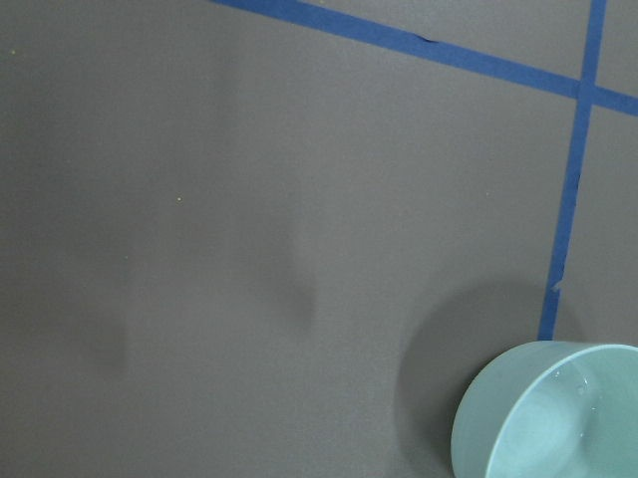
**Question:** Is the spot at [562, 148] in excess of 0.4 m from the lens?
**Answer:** no

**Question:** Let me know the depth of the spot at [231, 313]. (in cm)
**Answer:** 20.6 cm

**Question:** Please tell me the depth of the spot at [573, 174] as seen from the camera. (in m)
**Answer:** 0.248 m

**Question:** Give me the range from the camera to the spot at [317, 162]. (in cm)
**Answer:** 21.0 cm

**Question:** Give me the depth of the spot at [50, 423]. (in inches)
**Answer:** 7.5 in

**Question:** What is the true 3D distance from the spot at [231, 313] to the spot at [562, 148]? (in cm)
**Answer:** 19.0 cm

